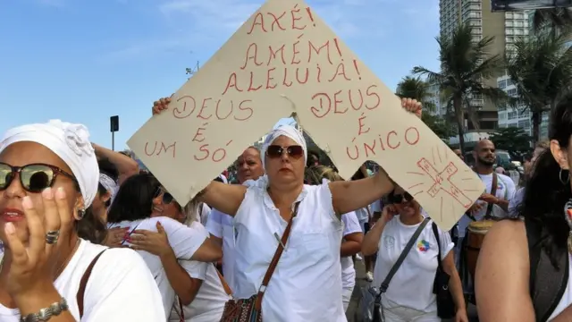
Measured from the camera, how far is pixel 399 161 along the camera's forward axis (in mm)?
2566

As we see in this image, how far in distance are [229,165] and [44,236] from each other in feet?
4.76

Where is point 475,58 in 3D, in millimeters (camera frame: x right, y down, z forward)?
(13770, -7419, 36969)

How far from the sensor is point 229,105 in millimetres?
2736

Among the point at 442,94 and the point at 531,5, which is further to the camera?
the point at 442,94

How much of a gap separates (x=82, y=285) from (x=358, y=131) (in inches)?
62.5

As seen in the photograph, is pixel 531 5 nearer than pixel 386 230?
No

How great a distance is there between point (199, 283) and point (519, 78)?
35.8 metres

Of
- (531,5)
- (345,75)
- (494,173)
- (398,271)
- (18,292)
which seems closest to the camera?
(18,292)

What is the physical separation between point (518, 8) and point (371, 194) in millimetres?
6006

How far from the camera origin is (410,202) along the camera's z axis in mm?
3756

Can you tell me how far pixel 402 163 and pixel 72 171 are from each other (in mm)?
1613

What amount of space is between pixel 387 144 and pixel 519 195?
171 cm

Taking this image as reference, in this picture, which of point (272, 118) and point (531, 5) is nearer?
point (272, 118)

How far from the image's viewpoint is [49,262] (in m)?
1.29

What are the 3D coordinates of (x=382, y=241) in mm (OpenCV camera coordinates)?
(737, 608, 3873)

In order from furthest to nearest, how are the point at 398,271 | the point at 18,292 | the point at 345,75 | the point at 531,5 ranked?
1. the point at 531,5
2. the point at 398,271
3. the point at 345,75
4. the point at 18,292

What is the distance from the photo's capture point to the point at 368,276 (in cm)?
761

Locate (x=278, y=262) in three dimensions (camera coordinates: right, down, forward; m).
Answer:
(-0.04, 0.51, 2.57)

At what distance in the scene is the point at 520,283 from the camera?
5.03ft

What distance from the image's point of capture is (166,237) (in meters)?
2.80

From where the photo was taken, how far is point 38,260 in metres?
1.23

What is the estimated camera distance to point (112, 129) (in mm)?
13391
